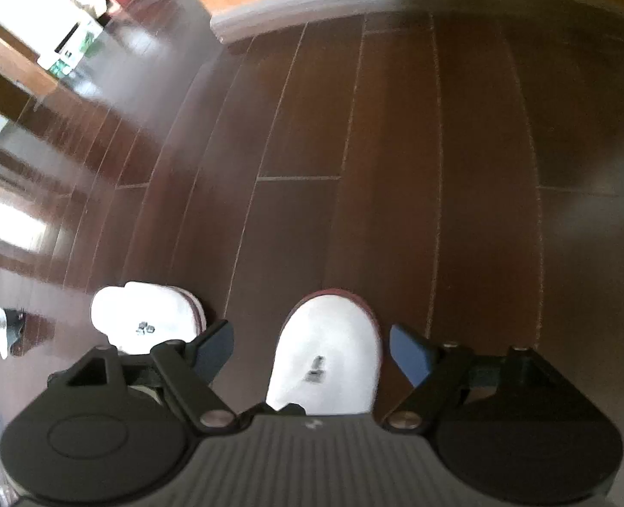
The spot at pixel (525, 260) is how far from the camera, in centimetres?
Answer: 28 centimetres
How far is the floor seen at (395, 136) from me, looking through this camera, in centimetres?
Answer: 36 centimetres
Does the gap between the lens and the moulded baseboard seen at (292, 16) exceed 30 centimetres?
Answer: Yep
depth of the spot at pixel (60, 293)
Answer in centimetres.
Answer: 56 centimetres
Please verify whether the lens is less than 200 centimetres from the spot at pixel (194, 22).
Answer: Yep
